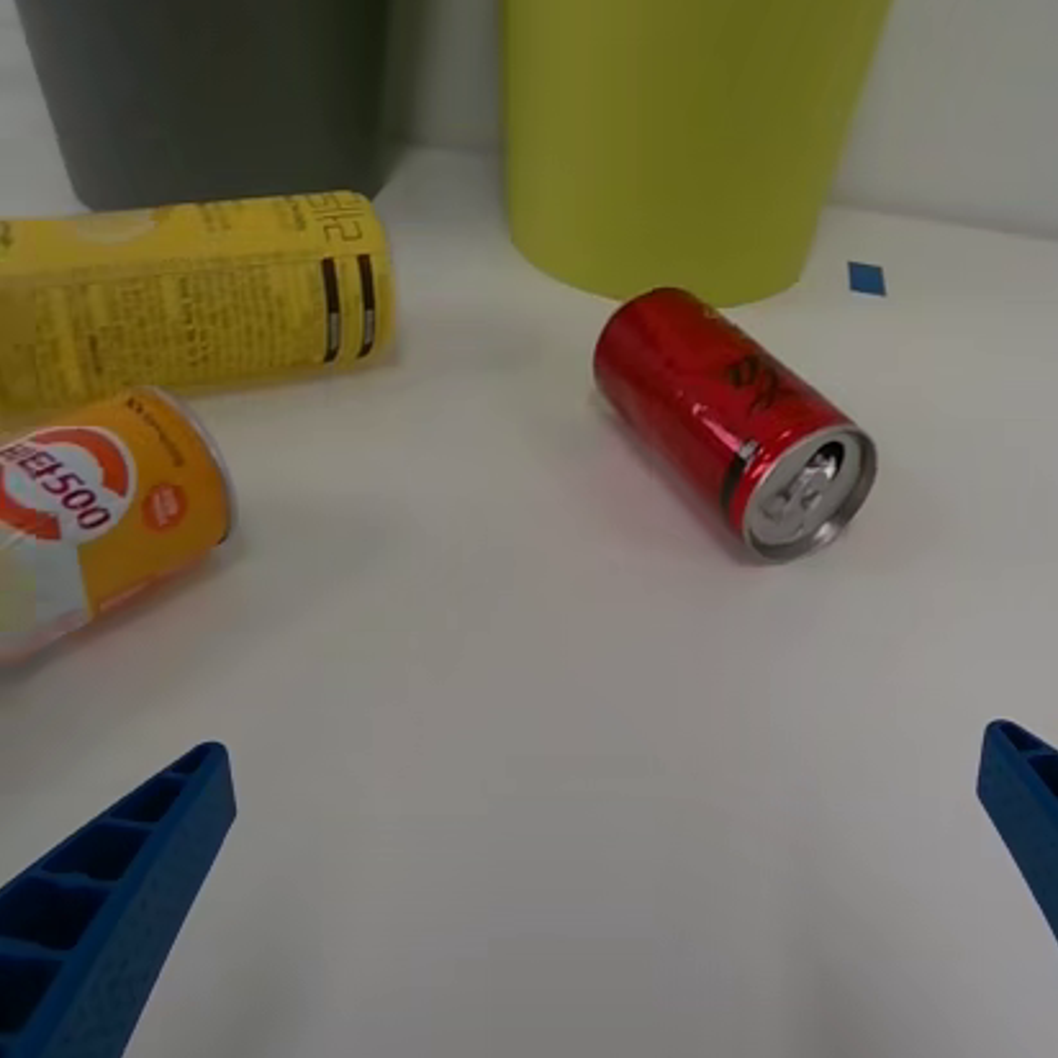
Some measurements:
Always grabbing the leftmost remaining item in view, which of the slim orange-and-cream can at pixel x=96, y=509 or the red can at pixel x=779, y=463 gets picked second? the red can
Measuring each object's horizontal distance from the right edge of the image, which is closer, the red can at pixel x=779, y=463 or the slim orange-and-cream can at pixel x=96, y=509? the red can
